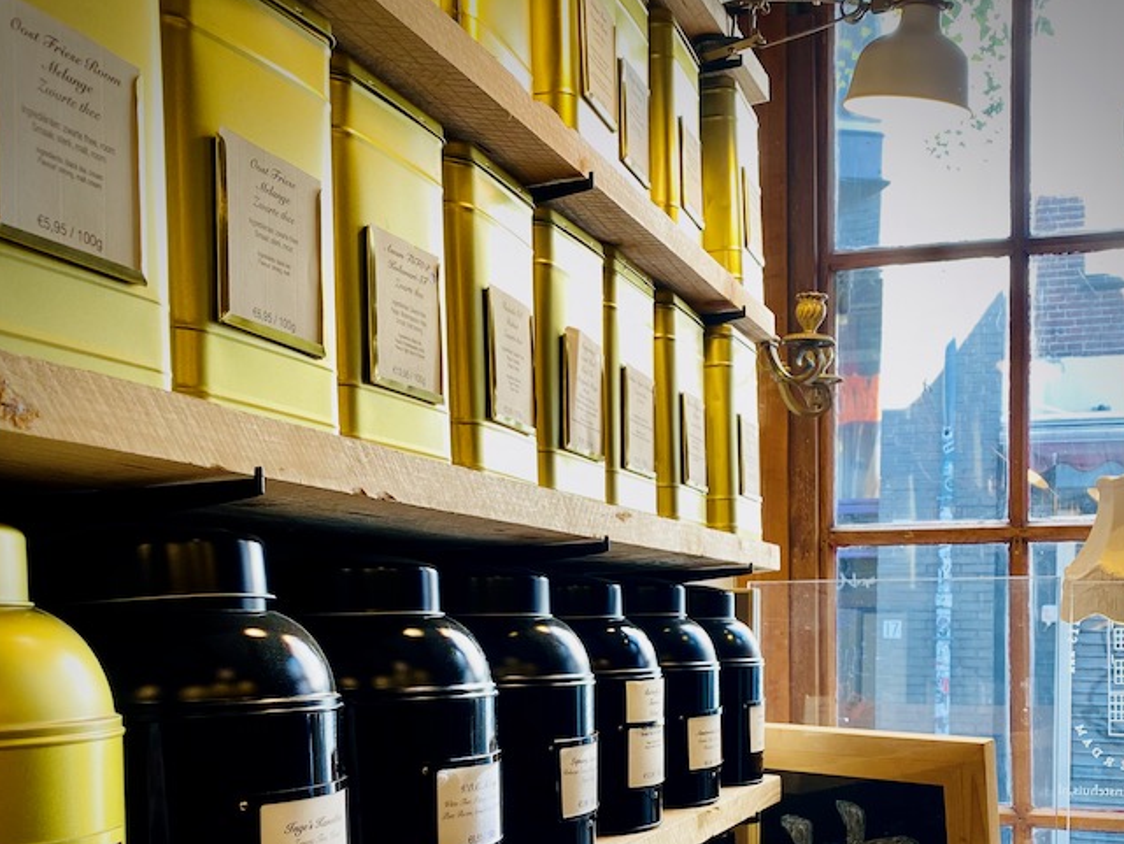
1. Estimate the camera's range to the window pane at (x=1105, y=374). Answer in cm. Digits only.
333.6
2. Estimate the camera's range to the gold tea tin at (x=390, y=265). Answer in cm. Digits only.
140.7
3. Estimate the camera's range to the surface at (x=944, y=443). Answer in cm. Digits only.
343.7
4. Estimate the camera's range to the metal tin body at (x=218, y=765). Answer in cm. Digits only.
122.9
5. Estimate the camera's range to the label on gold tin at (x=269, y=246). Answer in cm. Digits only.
127.1
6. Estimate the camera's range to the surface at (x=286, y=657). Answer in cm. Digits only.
126.3
